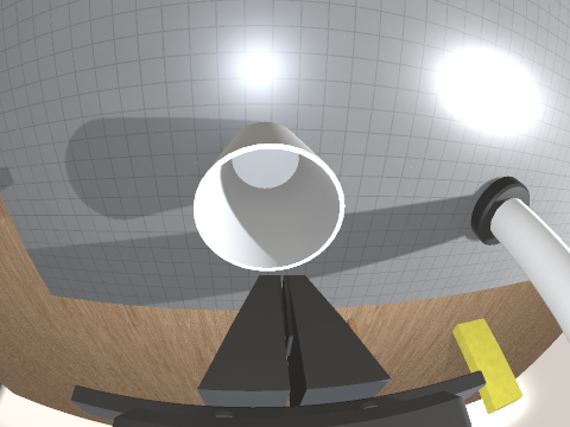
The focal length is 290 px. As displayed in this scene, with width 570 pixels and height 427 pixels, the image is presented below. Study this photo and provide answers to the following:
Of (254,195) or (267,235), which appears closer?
(267,235)

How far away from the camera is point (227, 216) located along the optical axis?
21.1 cm

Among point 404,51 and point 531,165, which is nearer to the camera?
point 404,51

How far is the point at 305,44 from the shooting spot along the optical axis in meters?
0.20

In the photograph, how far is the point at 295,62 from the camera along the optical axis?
207mm

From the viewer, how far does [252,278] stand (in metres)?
0.33

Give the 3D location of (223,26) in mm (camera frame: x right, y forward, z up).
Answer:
(-43, 186, 141)

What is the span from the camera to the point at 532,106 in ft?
0.76

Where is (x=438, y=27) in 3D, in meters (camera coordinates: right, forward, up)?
(0.135, 0.193, 0.157)

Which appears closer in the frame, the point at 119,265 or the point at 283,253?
the point at 283,253

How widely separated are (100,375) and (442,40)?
3030 mm

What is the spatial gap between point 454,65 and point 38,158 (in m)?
0.41

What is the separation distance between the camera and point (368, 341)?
1.81m

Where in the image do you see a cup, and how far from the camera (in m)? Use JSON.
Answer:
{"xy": [268, 201], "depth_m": 0.248}

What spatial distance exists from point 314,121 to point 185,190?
131 millimetres

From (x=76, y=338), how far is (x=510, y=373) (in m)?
3.19

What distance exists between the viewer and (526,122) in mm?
244

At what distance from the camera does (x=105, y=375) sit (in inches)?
78.84
